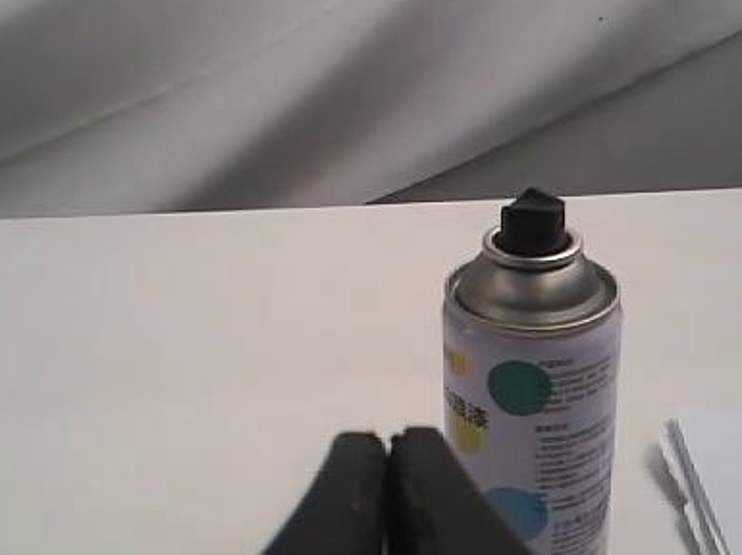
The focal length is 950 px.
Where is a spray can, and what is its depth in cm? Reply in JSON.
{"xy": [532, 307], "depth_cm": 28.6}
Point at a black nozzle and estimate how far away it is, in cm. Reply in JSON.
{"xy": [532, 218], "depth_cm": 29.5}
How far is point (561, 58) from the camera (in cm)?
90.9
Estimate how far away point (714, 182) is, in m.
0.991
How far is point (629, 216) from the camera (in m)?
0.673
